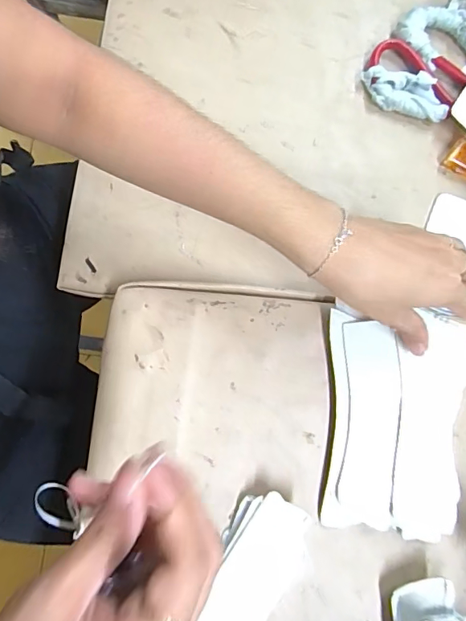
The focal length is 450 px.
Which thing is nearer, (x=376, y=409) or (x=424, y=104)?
(x=376, y=409)

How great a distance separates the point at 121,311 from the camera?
0.371 meters

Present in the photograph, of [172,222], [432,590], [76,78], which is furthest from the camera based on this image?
[172,222]

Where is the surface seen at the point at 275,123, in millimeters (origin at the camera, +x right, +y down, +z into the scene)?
(41, -181, 422)

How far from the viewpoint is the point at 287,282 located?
40.0 cm

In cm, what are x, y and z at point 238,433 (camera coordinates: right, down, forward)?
(0.3, 9.5, 37.1)

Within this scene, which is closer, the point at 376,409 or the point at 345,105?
the point at 376,409

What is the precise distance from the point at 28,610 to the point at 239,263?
28.9 centimetres

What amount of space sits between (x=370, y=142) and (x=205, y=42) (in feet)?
0.635

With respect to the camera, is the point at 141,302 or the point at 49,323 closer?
the point at 141,302

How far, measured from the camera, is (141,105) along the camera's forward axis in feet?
0.902

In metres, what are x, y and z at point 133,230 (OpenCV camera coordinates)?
(-0.093, -0.075, 0.413)

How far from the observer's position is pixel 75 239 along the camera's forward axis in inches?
16.03

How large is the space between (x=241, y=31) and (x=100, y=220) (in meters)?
0.239

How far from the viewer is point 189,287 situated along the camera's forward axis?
38.5 cm

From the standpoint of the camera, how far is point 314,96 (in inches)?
16.90

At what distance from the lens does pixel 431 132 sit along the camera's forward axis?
0.437m

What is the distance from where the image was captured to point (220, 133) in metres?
0.288

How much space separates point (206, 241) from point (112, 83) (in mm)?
173

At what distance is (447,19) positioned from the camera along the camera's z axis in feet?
1.416

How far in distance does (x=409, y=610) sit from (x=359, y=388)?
151 mm

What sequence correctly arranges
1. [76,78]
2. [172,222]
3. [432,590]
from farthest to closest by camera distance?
[172,222] > [432,590] > [76,78]

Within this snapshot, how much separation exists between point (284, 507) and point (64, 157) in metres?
0.468
